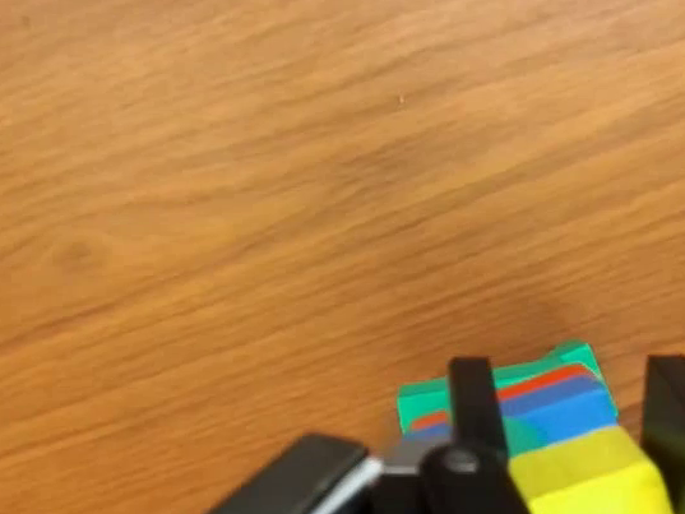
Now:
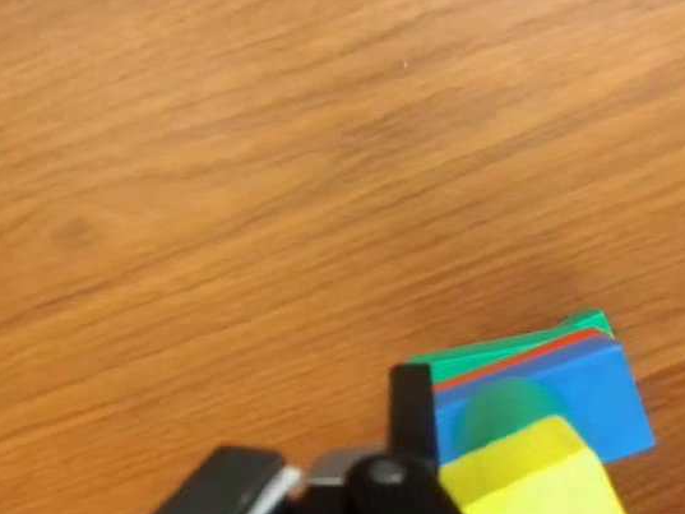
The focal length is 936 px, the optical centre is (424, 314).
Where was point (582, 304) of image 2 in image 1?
[568, 334]
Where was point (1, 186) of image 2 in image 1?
[5, 210]
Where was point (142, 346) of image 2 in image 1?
[140, 367]
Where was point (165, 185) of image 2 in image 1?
[165, 211]
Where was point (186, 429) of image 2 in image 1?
[182, 449]
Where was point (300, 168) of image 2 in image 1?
[297, 198]
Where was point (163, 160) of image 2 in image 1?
[164, 187]
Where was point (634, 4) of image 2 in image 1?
[624, 45]
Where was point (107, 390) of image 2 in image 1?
[105, 410]
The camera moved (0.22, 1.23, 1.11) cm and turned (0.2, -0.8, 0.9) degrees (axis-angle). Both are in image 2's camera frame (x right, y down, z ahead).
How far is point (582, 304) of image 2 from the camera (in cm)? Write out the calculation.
Match in image 1: (568, 334)
Lens distortion: small
Corrected for the turn = (568, 334) rotated by (-0.2, 0.8, -0.9) degrees = (582, 335)
Disparity in y = 335 - 304 = 31 px
Pixels from centre = 335 - 314 = 21 px
Depth = (focal length * move down - pixels from centre * move ahead) / disparity = (936 * 1.23 - 21 * 1.11) / 31 = (1151.28 - 23.31) / 31 = 1127.97 / 31 = 36.4 cm
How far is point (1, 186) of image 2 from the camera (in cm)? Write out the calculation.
Match in image 1: (5, 210)
Lens distortion: small
Corrected for the turn = (5, 210) rotated by (-0.2, 0.8, -0.9) degrees = (19, 220)
Disparity in y = 220 - 186 = 34 px
Pixels from centre = 220 - 314 = -94 px
Depth = (focal length * move down - pixels from centre * move ahead) / disparity = (936 * 1.23 - (-94) * 1.11) / 34 = (1151.28 - (-104.34)) / 34 = 1255.62 / 34 = 36.9 cm
